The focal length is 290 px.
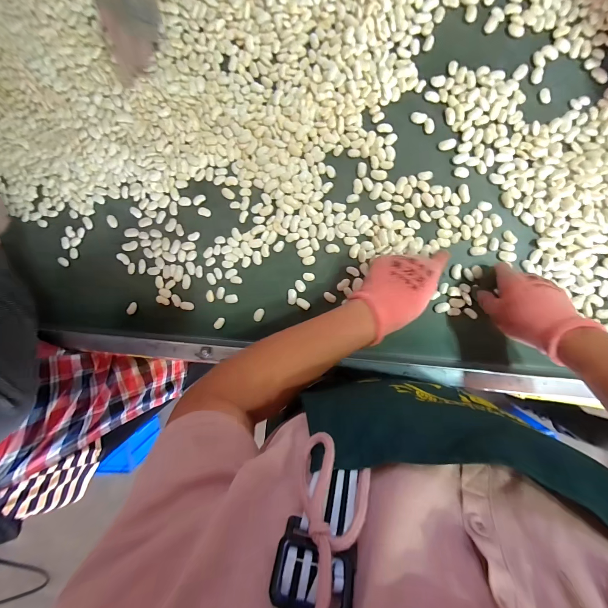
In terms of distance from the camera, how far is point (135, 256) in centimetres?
49.3

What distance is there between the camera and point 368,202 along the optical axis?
0.443m

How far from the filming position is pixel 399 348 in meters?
0.436

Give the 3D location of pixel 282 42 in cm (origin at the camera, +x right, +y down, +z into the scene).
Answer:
(-3.2, -38.9, 43.8)

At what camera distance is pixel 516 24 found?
40.2 centimetres

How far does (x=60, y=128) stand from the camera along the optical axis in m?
0.489

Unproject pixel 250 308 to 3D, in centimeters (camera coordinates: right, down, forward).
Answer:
(-8.6, 0.8, 47.1)

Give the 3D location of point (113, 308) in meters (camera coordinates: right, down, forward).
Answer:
(-0.319, 0.007, 0.492)

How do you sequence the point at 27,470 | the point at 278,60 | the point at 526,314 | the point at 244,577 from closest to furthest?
the point at 244,577
the point at 526,314
the point at 27,470
the point at 278,60

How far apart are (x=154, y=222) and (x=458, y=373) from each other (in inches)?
21.02

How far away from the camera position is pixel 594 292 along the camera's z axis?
412 millimetres

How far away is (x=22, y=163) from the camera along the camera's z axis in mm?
505

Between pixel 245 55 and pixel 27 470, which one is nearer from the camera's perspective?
pixel 27 470

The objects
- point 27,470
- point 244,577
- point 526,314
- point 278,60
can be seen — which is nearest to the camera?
point 244,577

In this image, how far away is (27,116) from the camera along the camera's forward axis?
49.5 centimetres

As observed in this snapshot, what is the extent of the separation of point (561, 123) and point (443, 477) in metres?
0.495

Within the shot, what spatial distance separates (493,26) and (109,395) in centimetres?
80.7

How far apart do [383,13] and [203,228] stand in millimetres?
402

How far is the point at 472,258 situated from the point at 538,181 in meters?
0.133

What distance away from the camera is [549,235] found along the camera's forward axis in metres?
0.413

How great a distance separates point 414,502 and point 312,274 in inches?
13.06

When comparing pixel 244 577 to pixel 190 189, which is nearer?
pixel 244 577

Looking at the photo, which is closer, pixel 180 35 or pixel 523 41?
pixel 523 41
